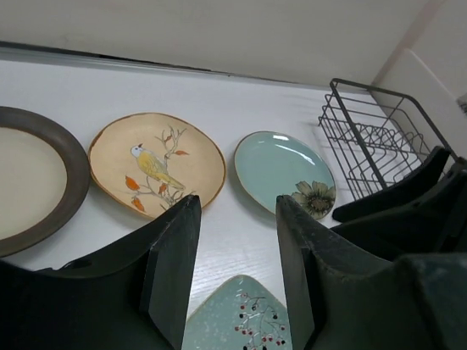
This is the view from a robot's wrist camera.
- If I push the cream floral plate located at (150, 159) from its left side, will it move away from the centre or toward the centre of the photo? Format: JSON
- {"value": "toward the centre"}
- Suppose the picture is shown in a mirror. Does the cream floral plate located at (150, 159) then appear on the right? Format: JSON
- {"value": "yes"}
